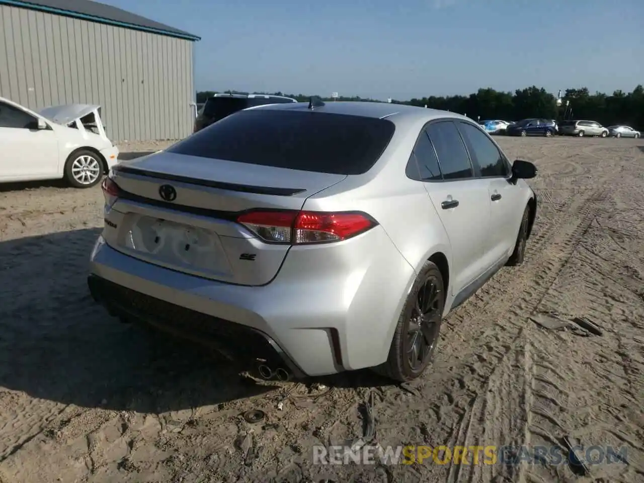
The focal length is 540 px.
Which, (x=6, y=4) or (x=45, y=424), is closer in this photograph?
(x=45, y=424)

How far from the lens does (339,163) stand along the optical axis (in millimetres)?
3062

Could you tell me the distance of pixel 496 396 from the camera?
10.5 ft

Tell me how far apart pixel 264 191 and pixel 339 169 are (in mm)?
562

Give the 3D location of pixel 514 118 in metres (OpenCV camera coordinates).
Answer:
(22.14, -14.11, 62.31)

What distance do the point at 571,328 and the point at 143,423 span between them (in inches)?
127

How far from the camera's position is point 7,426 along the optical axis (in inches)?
110

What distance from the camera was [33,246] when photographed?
5.62 m

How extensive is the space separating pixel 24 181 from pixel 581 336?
27.2ft

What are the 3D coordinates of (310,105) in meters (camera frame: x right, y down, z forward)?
(-0.09, -0.98, 3.91)

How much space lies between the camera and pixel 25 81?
1555 cm

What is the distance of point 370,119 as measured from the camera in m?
3.55

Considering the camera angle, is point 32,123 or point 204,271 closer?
point 204,271

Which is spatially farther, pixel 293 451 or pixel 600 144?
pixel 600 144

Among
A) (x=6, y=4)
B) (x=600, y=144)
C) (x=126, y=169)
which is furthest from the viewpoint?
(x=600, y=144)

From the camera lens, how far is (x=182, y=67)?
2017 centimetres

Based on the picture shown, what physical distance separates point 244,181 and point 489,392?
6.33 feet

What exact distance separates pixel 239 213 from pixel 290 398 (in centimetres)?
123

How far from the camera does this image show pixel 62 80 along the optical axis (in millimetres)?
16406

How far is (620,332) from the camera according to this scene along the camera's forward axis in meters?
4.21

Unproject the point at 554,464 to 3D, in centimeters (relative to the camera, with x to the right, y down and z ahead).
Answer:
(113, 108, 264)

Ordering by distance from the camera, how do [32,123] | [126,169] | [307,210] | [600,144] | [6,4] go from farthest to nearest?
[600,144]
[6,4]
[32,123]
[126,169]
[307,210]

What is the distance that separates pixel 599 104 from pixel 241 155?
6487 cm
